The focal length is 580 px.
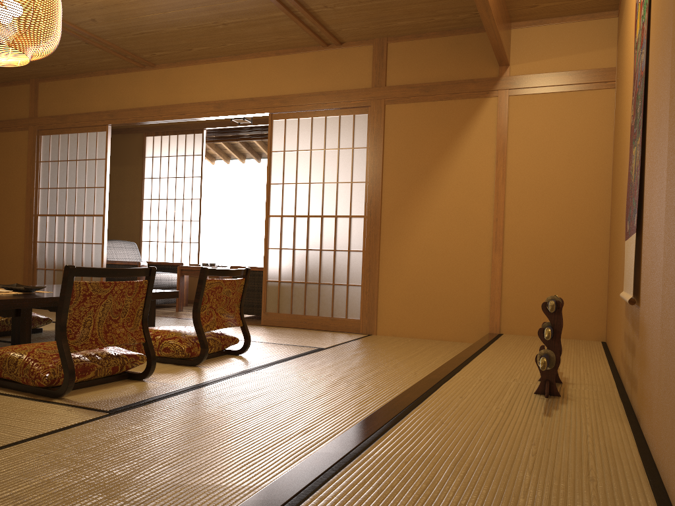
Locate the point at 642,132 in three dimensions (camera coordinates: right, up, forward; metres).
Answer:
(1.17, 0.50, 2.24)

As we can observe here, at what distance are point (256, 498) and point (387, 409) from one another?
0.87 m

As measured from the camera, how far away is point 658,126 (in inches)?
69.8

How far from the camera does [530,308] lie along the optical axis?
14.6ft

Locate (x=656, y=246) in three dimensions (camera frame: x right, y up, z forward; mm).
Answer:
(934, 53, 1713)

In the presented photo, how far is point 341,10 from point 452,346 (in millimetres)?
2669

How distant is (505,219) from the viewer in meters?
4.53

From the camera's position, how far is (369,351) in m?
3.97

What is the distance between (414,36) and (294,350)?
9.11 feet

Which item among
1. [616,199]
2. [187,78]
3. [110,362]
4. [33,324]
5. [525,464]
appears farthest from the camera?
[187,78]

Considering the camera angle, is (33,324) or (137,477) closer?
(137,477)

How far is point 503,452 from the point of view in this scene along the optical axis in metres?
1.59

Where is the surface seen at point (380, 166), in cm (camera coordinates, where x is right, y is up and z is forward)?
(36, 83, 491)

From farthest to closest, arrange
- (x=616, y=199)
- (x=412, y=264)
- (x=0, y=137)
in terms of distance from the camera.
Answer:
(x=0, y=137)
(x=412, y=264)
(x=616, y=199)

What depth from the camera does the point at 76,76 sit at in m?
6.21

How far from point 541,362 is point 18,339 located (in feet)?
8.53

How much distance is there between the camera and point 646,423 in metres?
1.77

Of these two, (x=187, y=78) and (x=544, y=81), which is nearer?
(x=544, y=81)

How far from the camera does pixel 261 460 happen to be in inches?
68.3

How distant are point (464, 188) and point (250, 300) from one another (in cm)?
238

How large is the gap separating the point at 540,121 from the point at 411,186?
1.10 metres

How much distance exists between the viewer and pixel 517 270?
4.49 m

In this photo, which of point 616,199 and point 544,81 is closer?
point 616,199
